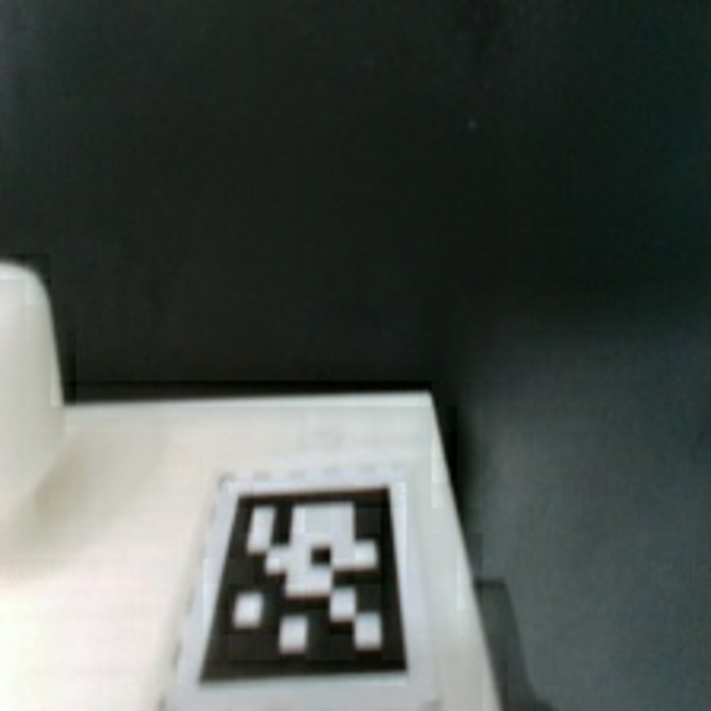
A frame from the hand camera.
Query: Report the depth value at the surface at (x=525, y=119). (Unit: millimeters) Roughly is fine. Just the number.
Result: 77
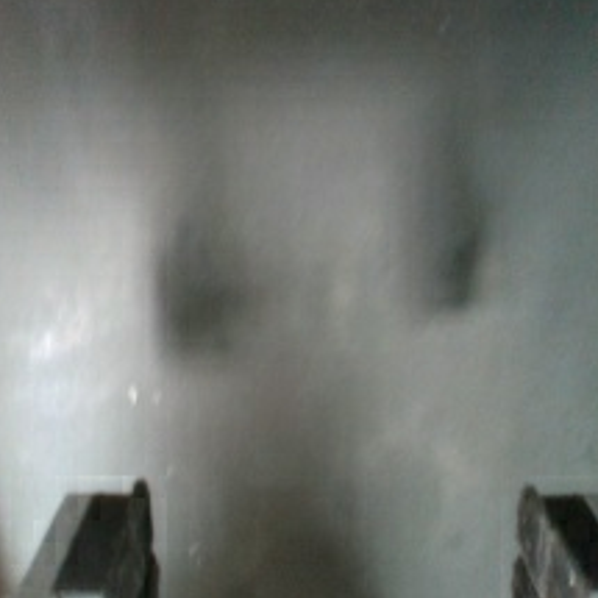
Query: Report the depth value at the surface at (x=182, y=326). (Unit: millimeters) Roughly is fine. Just the number.
Result: 93
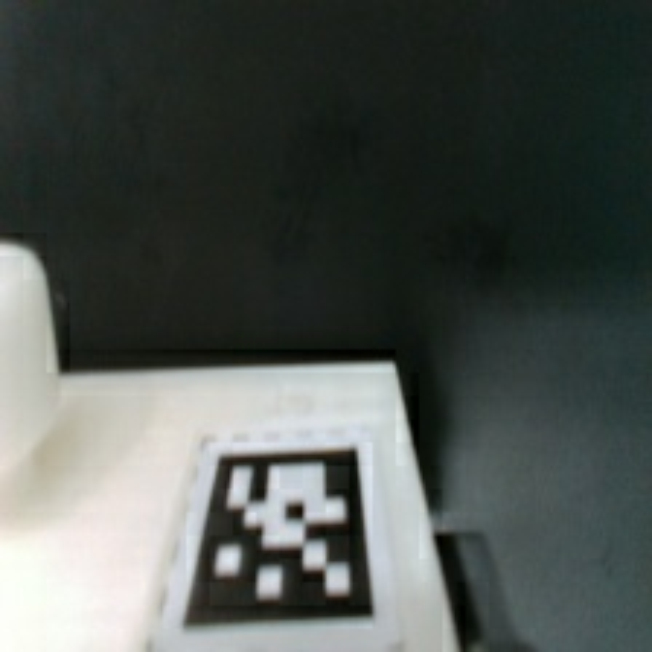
Query: Report the depth value at the surface at (x=612, y=30). (Unit: millimeters) Roughly is fine. Just the number.
Result: 73
